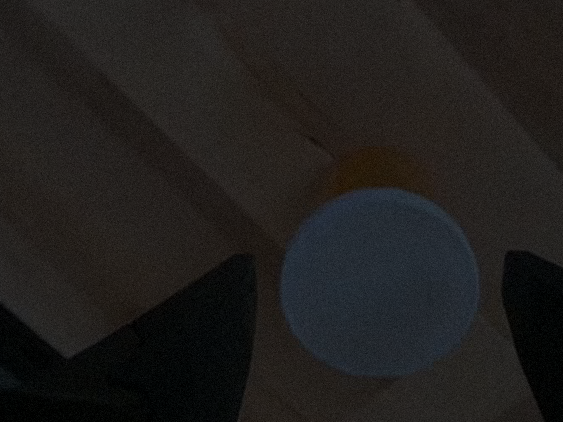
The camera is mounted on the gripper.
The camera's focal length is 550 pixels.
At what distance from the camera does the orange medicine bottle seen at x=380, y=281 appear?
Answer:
12.1 centimetres.
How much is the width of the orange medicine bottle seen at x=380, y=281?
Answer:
4.5 centimetres.
